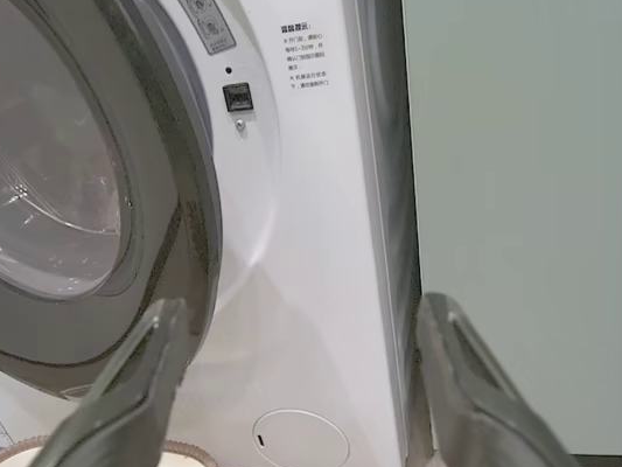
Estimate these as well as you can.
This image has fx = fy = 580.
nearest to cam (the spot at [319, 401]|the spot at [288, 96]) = the spot at [288, 96]
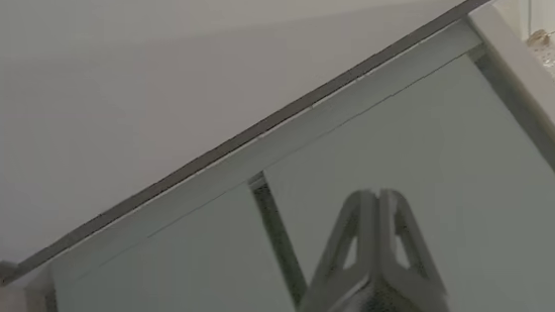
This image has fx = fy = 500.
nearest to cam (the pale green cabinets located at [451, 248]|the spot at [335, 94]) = the pale green cabinets located at [451, 248]
